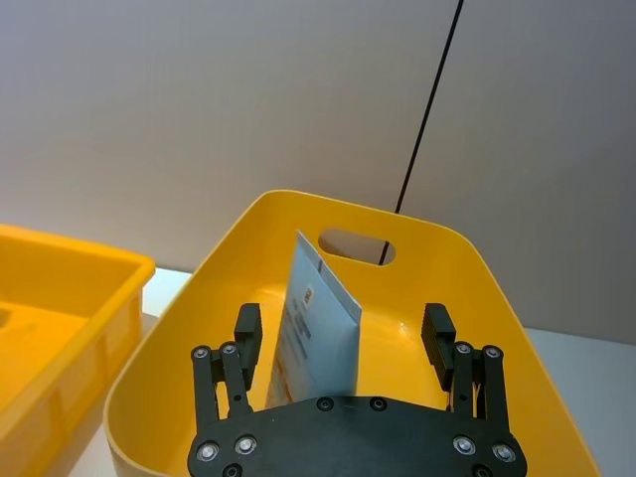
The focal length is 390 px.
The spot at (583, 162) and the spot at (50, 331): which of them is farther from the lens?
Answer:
spot at (583, 162)
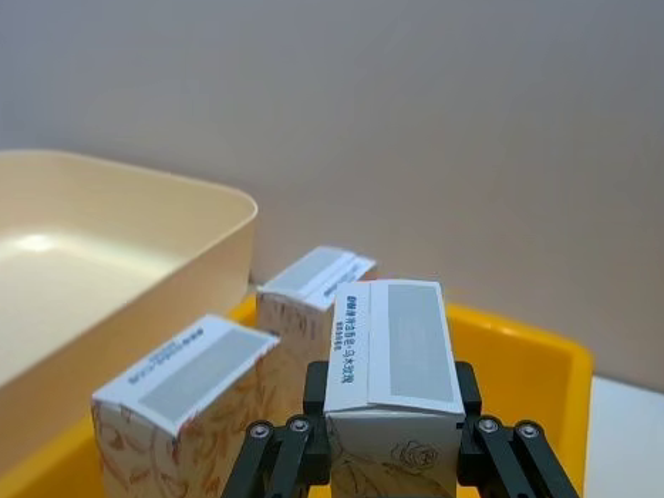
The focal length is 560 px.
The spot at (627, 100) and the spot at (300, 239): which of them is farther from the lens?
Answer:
spot at (300, 239)
